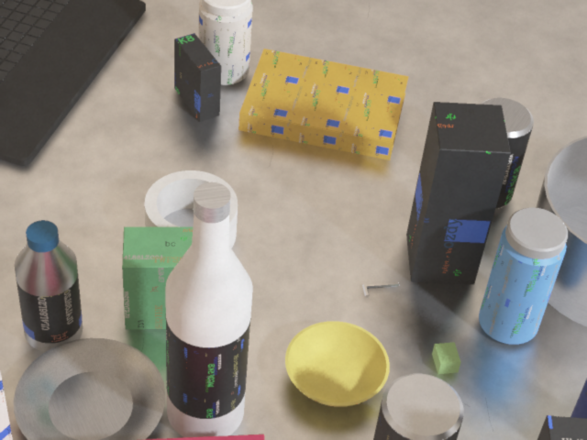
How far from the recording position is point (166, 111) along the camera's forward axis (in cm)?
148.0

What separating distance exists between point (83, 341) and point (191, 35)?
0.439 meters

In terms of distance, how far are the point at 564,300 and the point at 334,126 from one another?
1.148ft

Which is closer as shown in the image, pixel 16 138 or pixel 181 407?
pixel 181 407

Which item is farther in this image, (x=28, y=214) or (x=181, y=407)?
(x=28, y=214)

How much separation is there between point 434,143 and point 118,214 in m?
0.377

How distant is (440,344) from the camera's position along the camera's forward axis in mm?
1236

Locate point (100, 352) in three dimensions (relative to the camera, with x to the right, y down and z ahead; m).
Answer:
(-0.194, 0.133, 1.204)

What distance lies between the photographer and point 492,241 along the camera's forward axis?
1366mm

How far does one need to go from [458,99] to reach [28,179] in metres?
0.549

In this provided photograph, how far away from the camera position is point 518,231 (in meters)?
1.170

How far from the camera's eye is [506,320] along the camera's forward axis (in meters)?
1.233

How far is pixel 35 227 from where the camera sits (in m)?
1.132

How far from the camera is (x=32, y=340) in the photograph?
1.209m

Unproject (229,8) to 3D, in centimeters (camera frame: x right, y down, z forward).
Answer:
(-7.6, -25.3, 143.3)

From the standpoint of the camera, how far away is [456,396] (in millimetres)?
1078

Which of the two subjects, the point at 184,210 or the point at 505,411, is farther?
the point at 184,210
